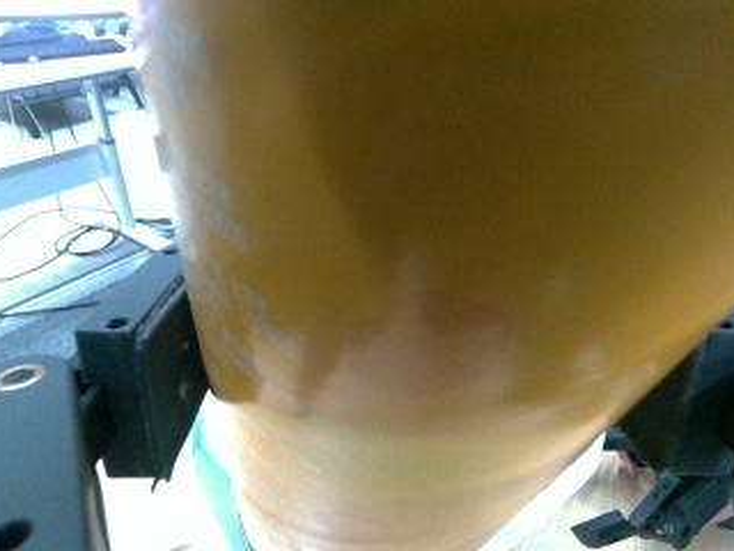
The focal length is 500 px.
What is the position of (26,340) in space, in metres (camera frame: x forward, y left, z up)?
(1.501, 1.041, -0.200)

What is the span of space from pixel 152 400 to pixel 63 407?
14 millimetres

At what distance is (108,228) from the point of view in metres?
2.067

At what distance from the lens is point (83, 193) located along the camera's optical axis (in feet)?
7.487

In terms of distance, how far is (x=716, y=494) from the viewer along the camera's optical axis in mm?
347

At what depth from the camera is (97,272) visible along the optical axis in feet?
5.987

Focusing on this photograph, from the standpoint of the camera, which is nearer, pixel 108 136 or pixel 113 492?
pixel 113 492

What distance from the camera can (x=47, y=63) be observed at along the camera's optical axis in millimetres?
1353

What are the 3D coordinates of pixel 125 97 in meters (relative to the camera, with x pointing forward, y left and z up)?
(3.569, 1.752, 1.287)

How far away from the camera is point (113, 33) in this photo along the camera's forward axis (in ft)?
5.416

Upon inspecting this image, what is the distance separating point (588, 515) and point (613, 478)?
4.6 centimetres

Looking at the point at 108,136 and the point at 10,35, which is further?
the point at 108,136

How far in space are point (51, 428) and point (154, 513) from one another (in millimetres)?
424

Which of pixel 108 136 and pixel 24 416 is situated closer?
pixel 24 416

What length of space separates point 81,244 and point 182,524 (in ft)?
6.227

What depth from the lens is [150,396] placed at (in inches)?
2.96

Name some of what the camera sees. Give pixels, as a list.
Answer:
- jar (496,230)

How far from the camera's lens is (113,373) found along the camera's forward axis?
0.241 feet
